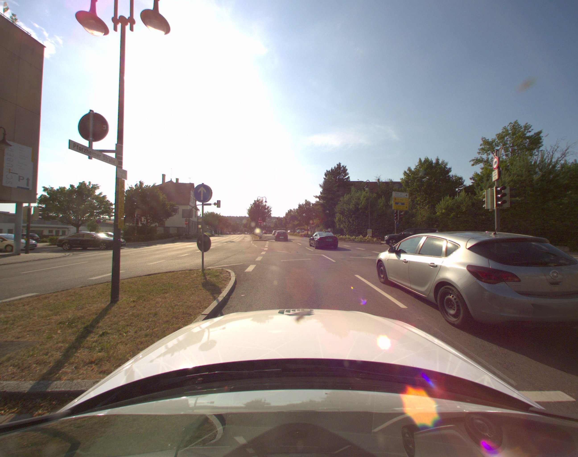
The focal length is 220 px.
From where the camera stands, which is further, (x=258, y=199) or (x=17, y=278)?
(x=258, y=199)

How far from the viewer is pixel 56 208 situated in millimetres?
24360

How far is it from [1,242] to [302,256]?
24.7 meters

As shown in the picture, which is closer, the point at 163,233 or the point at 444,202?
the point at 444,202

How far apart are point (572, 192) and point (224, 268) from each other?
2342cm

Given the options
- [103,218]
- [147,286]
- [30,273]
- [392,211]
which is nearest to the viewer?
[147,286]

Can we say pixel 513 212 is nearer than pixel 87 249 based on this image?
Yes

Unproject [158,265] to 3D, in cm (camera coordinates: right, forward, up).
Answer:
(-600, 967, -167)

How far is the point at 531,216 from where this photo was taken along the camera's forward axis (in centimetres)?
1606

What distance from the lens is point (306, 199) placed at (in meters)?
42.3

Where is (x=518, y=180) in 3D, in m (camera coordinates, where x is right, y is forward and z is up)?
(17.13, 16.41, 3.50)

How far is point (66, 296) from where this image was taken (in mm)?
4739

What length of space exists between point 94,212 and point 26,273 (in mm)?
23543

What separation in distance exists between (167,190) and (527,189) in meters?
52.4

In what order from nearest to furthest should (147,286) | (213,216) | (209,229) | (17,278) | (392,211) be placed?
(147,286) → (17,278) → (392,211) → (213,216) → (209,229)

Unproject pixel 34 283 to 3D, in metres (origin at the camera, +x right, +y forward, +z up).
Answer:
(-7.82, 6.54, -1.67)

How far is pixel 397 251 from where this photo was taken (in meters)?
4.99

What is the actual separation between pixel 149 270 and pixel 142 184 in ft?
107

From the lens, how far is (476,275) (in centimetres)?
296

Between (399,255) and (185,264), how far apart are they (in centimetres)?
897

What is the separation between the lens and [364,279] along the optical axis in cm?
651

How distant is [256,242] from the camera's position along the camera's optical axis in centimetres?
2611

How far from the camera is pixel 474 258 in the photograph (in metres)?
3.12
